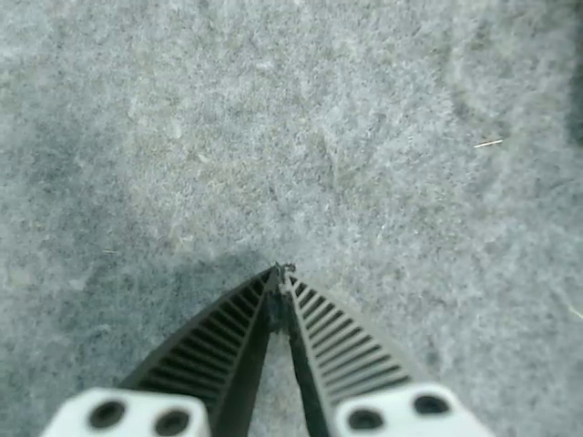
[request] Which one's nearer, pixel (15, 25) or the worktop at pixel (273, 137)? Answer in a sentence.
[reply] Of pixel (15, 25) and the worktop at pixel (273, 137), the one in front from the camera's view is the worktop at pixel (273, 137).
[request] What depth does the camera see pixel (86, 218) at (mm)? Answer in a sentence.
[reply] The distance from the camera to pixel (86, 218) is 148 millimeters.
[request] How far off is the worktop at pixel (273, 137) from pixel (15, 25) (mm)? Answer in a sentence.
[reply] distance from pixel (15, 25) to the worktop at pixel (273, 137) is roughly 120 millimeters
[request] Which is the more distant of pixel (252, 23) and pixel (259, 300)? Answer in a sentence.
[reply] From the camera's viewpoint, the farther of pixel (252, 23) and pixel (259, 300) is pixel (252, 23).
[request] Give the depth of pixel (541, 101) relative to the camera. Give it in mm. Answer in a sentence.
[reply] Pixel (541, 101) lies at roughly 130 millimeters from the camera.
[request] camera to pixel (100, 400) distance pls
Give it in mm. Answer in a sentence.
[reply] The depth of pixel (100, 400) is 74 millimeters.
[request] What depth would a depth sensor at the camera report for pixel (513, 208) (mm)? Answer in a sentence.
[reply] The z-distance from the camera to pixel (513, 208) is 126 millimeters.
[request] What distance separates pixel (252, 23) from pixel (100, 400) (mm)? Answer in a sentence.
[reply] The Euclidean distance from pixel (252, 23) to pixel (100, 400) measures 128 millimeters.
